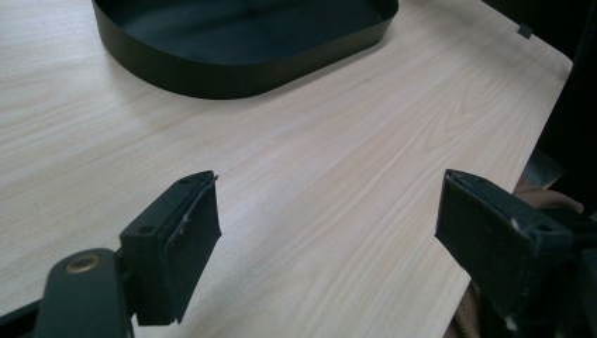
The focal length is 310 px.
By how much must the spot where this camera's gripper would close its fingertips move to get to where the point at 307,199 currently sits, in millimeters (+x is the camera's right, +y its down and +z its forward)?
(-4, 11, 72)

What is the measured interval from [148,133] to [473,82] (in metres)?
0.327

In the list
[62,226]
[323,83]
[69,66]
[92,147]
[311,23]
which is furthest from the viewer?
[311,23]

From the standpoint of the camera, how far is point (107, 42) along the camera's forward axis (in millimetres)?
196

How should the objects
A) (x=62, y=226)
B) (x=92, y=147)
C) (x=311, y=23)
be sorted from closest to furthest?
(x=62, y=226) → (x=92, y=147) → (x=311, y=23)

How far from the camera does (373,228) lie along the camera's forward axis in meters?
0.187

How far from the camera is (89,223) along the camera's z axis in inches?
5.60

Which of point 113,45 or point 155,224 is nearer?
point 155,224

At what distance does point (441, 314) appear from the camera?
16.8 centimetres

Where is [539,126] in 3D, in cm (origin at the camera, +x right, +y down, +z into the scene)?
(25.6, -4.6, 32.2)

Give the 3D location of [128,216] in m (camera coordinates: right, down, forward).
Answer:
(-0.083, 0.023, 0.149)

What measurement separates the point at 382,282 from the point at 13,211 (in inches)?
7.17

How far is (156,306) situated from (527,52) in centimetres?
54.7

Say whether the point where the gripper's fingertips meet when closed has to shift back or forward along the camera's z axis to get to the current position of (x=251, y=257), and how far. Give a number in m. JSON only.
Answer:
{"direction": "forward", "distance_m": 0.042}

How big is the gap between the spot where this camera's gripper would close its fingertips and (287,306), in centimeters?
7.0

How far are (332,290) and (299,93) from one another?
0.478 feet

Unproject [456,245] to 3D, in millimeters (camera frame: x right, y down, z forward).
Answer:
(46, 22, 88)

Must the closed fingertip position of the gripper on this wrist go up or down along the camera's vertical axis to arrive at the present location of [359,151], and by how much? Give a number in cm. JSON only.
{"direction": "up", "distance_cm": 2.0}

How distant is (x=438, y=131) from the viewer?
0.262 m

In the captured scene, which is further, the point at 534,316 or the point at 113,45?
the point at 113,45

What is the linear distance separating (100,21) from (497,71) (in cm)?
40.7

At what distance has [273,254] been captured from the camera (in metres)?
0.160

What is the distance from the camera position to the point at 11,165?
0.480 feet

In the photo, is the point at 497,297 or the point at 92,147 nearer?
the point at 497,297

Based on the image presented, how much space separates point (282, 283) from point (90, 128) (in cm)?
13.5

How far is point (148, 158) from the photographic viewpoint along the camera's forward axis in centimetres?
17.0

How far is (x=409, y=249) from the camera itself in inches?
7.30
